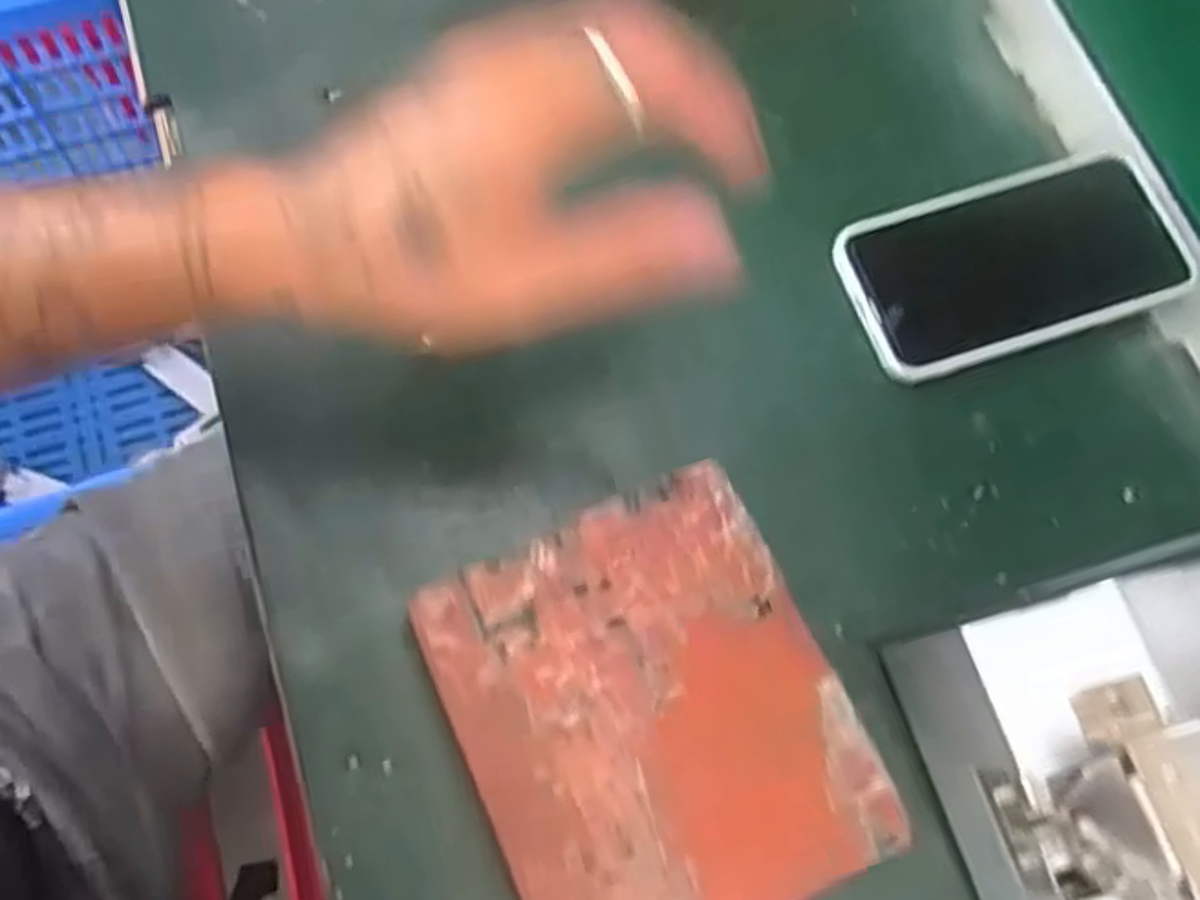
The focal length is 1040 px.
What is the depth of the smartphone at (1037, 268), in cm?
45.8
